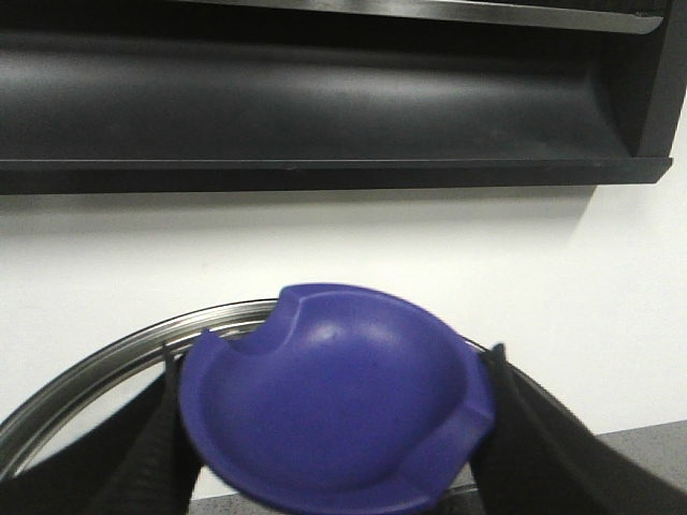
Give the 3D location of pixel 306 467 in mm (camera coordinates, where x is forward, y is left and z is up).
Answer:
(96, 7, -42)

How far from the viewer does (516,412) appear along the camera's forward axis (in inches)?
3.46

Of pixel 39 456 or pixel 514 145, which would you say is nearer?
pixel 39 456

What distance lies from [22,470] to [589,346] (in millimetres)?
543

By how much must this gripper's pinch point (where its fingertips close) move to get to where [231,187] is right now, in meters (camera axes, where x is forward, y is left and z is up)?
(0.239, 0.075, 0.066)

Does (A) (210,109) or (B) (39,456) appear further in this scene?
(A) (210,109)

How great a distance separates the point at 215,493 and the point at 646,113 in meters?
0.501

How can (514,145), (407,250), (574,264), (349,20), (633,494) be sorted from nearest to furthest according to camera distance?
(633,494)
(349,20)
(514,145)
(407,250)
(574,264)

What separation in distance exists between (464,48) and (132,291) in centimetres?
32.6

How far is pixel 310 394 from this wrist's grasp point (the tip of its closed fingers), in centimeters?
0.9

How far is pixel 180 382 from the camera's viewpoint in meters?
0.092

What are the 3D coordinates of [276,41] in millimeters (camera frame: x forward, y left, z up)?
(381, 49, 140)

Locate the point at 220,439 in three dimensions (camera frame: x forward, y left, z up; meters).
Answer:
(0.094, 0.022, -0.036)

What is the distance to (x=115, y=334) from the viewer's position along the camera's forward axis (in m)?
0.425

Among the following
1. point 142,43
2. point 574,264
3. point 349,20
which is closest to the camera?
point 142,43

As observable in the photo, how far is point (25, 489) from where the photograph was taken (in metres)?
0.063

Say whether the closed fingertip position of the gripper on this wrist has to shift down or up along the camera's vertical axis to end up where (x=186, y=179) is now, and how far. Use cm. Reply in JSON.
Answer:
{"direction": "up", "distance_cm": 7.0}

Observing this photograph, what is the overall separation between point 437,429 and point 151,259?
1.187ft

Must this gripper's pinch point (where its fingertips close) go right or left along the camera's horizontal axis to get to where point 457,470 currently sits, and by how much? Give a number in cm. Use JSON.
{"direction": "right", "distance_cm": 2.0}

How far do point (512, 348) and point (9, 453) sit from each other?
1.558ft

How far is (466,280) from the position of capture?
500 millimetres

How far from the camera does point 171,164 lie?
338 mm

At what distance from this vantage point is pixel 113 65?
0.352 metres

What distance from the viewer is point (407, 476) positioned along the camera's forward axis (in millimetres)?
89

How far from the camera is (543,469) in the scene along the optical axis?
7.8 cm

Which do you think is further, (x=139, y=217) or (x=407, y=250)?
(x=407, y=250)

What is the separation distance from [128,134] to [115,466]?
31.4cm
